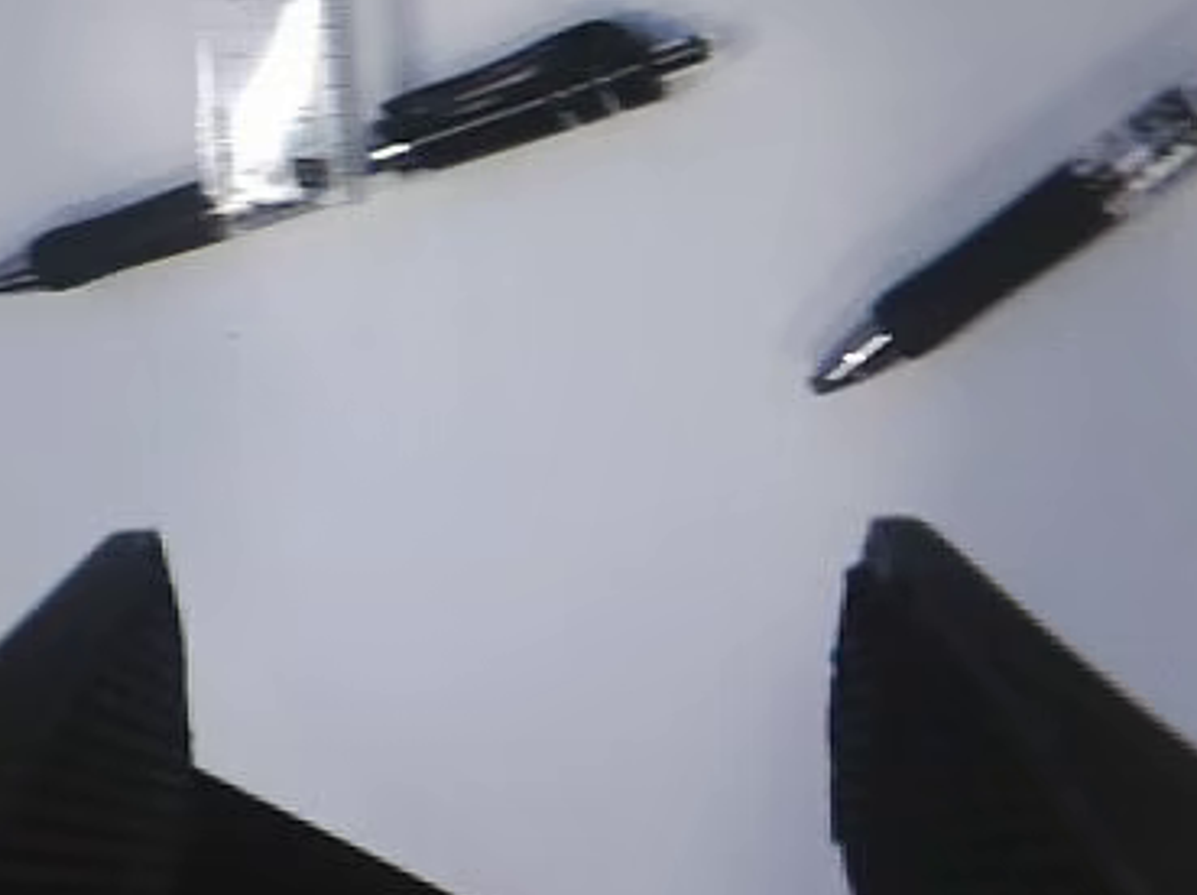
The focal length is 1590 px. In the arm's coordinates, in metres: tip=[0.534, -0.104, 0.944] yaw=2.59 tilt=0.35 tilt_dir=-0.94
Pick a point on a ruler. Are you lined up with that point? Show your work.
Ruler: at (280, 121)
Spot straight below the gripper: (772, 134)
Error right in the picture ≈ -0.084 m
Error up in the picture ≈ -0.002 m
Picture right, in the arm's axes = (cos(yaw), sin(yaw)) = (cos(2.59), sin(2.59)) = (-0.852, 0.524)
Picture up, in the arm's axes = (-sin(yaw), cos(yaw)) = (-0.524, -0.852)
Move = error right × picture right + error up × picture up = -0.084 × (-0.852, 0.524) + (-0.002) × (-0.524, -0.852) = (0.073, -0.042) m
Target = tip + move = (0.534, -0.104) + (0.073, -0.042) = (0.607, -0.146) m
Length of the move = √(0.073² + (-0.042)²) = 0.084 m
Lined up (within 0.02 m)? 0.084 ≥ 0.02, so no
